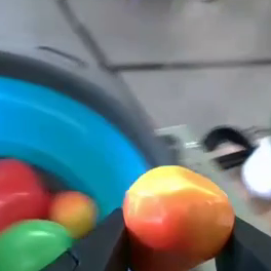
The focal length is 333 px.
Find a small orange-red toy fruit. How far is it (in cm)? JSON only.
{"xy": [176, 221], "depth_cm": 8.1}
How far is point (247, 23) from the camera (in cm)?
384.9
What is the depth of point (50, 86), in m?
0.219
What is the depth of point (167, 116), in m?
2.167
